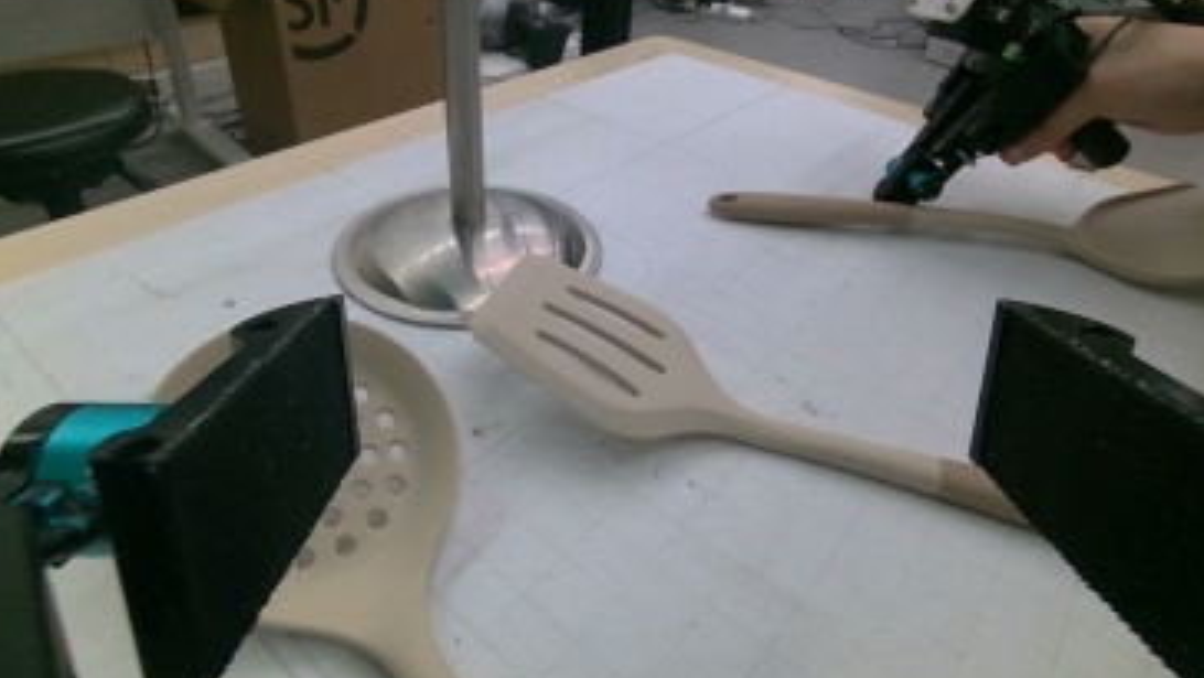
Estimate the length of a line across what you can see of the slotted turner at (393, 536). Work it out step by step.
True span: about 8.9 cm
Edge pixels: (361, 647), (438, 387)
Span in pixels = sqrt((438 - 361)^2 + (647 - 387)^2) = 271 px
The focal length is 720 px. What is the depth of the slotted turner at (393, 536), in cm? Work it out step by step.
Depth = focal length * true span / span in pixels = 720 * 8.9 / 271 = 23.6 cm
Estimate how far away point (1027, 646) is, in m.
0.233
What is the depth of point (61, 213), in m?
1.078
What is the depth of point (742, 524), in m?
0.266
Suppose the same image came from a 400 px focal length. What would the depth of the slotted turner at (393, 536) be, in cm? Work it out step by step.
Depth = focal length * true span / span in pixels = 400 * 8.9 / 271 = 13.1 cm
